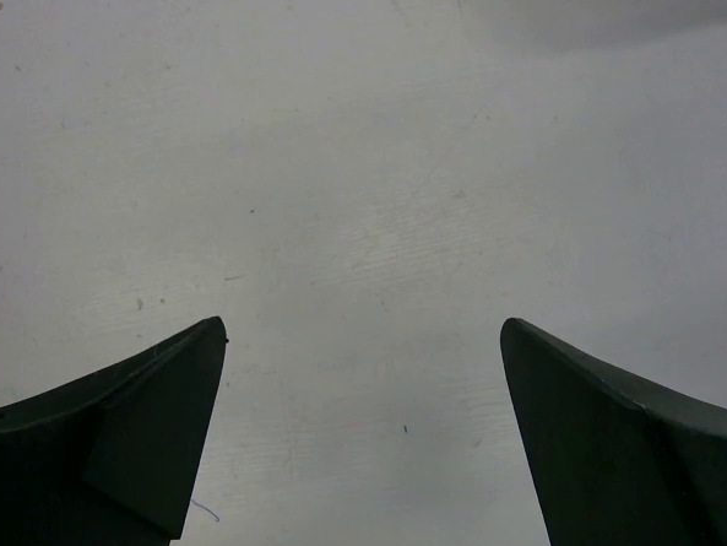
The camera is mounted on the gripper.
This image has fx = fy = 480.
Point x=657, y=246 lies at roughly 28.2 cm from the camera.
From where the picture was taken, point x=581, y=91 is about 29.2 cm away.
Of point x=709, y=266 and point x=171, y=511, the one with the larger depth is point x=709, y=266.
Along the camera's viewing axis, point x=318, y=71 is 30.8 cm out.
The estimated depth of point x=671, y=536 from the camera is 7.0 cm.
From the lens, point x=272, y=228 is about 30.4 cm away.
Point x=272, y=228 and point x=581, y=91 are 20.8 cm apart.
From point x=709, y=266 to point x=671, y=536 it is 26.5 cm.
